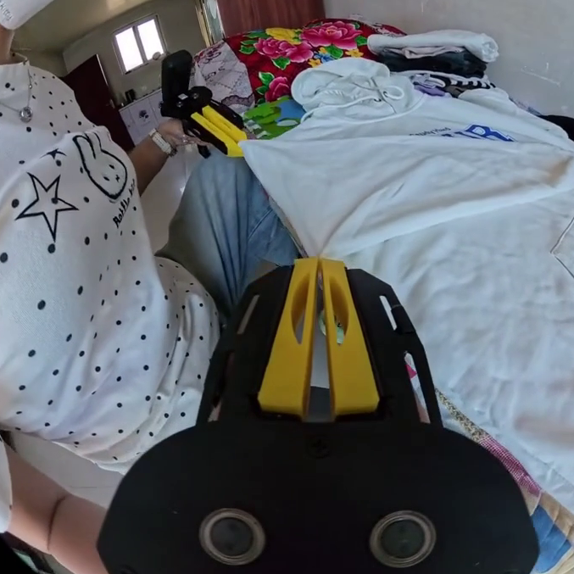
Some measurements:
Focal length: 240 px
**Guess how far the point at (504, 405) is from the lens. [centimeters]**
10.2 cm.

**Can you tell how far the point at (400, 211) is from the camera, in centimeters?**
21.2 cm.

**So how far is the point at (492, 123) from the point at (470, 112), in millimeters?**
57 mm.

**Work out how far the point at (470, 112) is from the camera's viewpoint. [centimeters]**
33.2 cm.

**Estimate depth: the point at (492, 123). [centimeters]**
30.5 cm.

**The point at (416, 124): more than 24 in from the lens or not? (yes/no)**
No.

